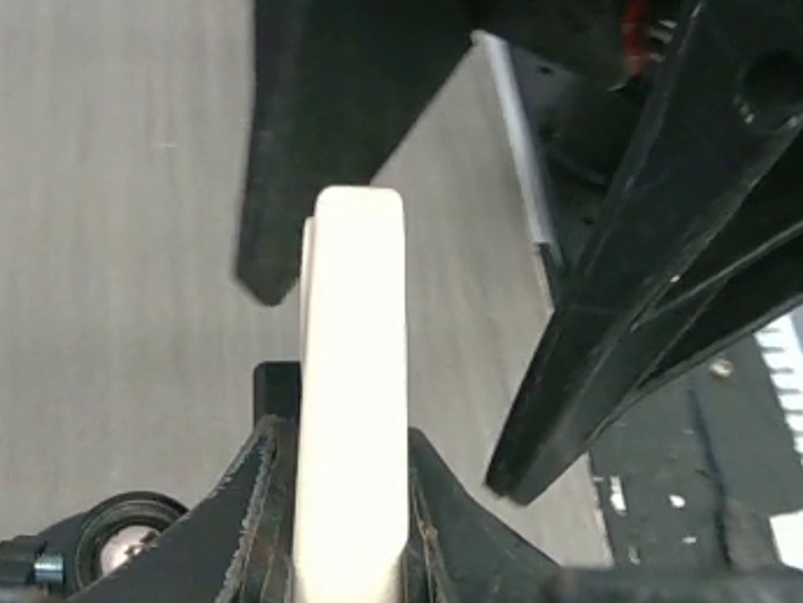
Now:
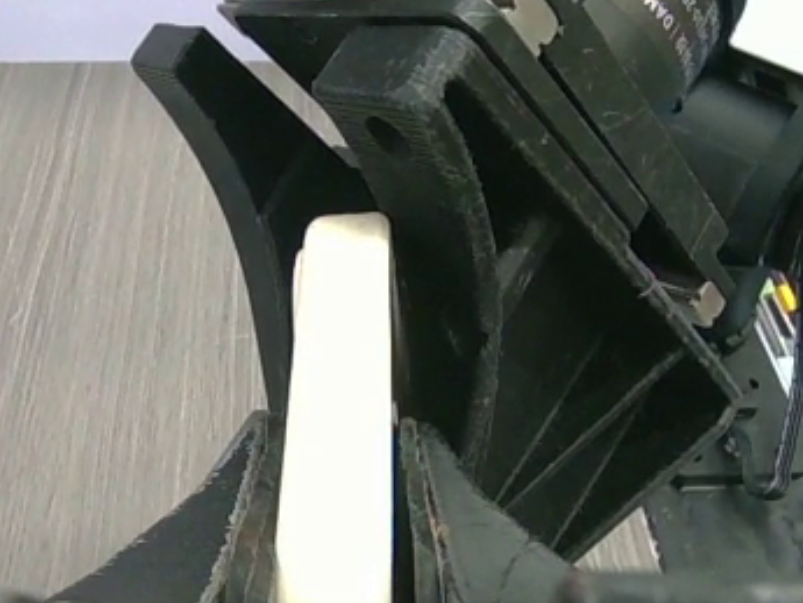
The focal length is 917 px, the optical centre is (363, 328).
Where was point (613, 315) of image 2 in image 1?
moved
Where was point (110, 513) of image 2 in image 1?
[46, 330]
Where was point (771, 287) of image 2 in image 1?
hidden
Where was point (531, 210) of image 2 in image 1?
moved
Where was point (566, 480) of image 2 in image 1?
moved
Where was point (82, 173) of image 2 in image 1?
out of view
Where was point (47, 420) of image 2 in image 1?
out of view
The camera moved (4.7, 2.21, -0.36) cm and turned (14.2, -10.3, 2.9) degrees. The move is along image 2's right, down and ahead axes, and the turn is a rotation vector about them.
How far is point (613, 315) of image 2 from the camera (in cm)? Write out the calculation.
Match in image 1: it moved, so can't triangulate
Estimated depth ~ 15.6 cm
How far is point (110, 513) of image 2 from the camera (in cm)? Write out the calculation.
Match in image 1: (46, 330)
Lens distortion: small
Corrected for the turn = (46, 330) rotated by (-14.2, 10.3, -2.9) degrees = (221, 569)
Parallax in x = 221 - 110 = 111 px
Pixels from centre = 221 - 363 = -142 px
Depth = (focal length * move right - pixels from centre * move ahead) / parallax = (917 * 4.7 - (-142) * (-0.36)) / 111 = (4309.9 - 51.12) / 111 = 4258.78 / 111 = 38.4 cm
